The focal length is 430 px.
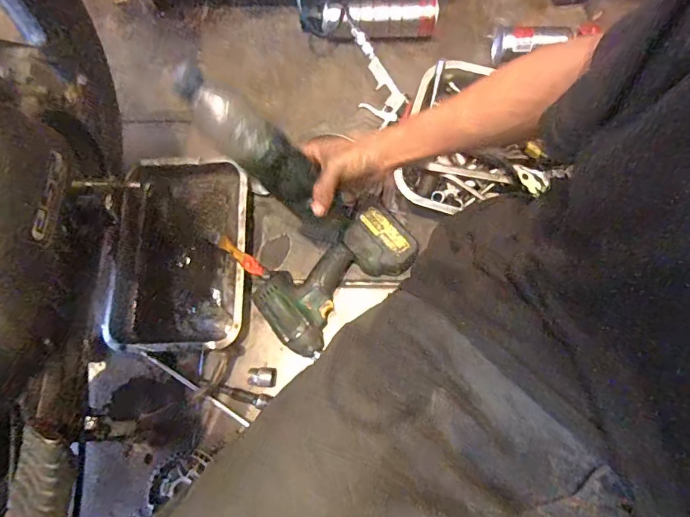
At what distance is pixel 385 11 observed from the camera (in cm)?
80.0

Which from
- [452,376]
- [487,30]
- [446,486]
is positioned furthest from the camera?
[487,30]

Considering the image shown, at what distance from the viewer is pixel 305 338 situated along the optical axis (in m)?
0.641

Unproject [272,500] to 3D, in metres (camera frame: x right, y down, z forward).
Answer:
(-0.038, 0.126, 0.226)

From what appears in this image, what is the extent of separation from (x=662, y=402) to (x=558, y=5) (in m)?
0.879

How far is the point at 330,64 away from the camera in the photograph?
85.1 centimetres

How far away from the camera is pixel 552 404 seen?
30.3cm

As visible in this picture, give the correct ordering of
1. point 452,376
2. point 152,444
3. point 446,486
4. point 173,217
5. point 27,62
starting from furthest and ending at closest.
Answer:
point 173,217, point 152,444, point 27,62, point 452,376, point 446,486

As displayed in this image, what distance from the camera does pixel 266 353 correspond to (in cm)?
69.2

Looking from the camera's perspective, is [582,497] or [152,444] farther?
[152,444]

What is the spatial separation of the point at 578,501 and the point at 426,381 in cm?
13.6

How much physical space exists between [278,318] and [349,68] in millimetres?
515

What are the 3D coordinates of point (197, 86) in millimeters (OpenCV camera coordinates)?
(-148, -173, 435)

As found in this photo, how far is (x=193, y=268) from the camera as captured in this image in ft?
2.399

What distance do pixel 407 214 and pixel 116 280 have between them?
0.492m

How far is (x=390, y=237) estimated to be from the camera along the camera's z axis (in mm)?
651

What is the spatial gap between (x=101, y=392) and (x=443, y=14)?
908 mm

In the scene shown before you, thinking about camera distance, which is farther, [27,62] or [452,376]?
[27,62]

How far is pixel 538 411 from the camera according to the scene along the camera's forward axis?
12.00 inches

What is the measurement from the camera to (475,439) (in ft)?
0.960

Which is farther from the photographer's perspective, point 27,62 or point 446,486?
point 27,62

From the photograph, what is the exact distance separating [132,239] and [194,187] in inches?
5.39

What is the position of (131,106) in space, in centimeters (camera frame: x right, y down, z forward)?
(-39.6, -28.1, 80.4)
